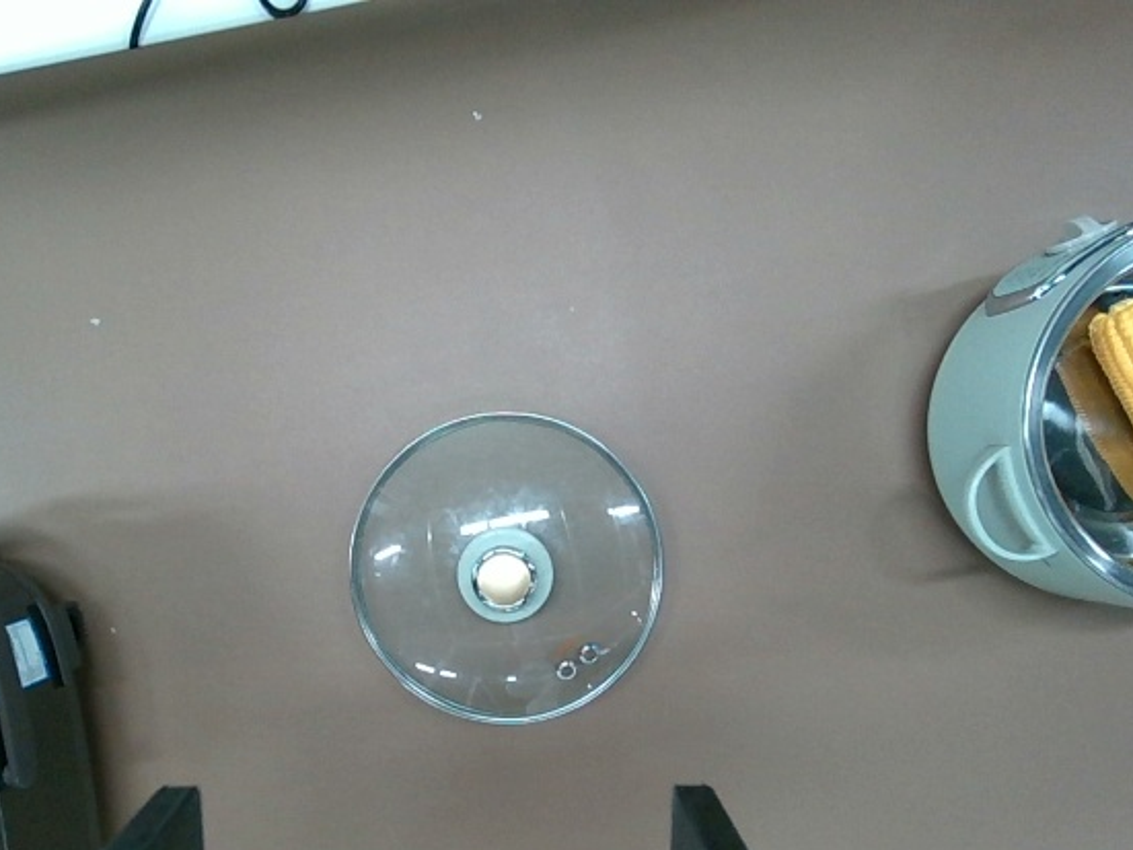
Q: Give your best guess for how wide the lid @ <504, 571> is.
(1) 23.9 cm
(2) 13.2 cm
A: (1)
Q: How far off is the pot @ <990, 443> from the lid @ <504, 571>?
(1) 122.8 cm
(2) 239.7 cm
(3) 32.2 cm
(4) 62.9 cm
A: (3)
